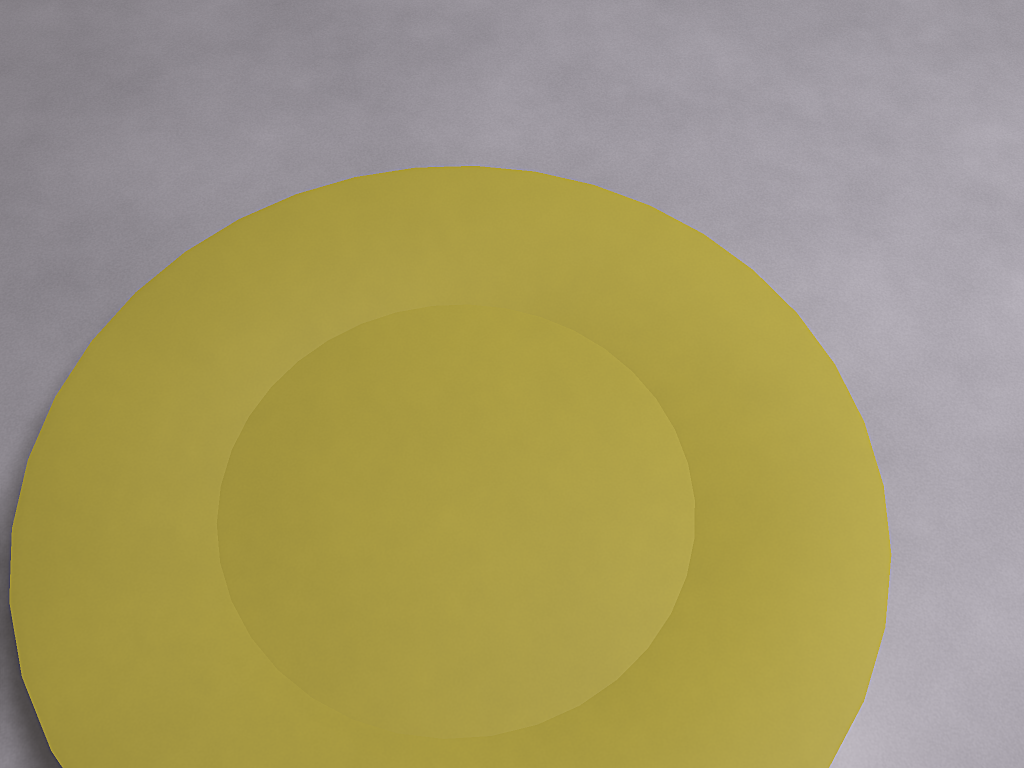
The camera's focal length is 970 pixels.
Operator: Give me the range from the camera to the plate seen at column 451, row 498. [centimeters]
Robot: 28.4
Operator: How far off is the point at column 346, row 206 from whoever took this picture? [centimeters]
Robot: 33.0
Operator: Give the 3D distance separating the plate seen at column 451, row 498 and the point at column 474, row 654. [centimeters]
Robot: 4.7
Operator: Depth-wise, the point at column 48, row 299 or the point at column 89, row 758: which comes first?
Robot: point at column 89, row 758
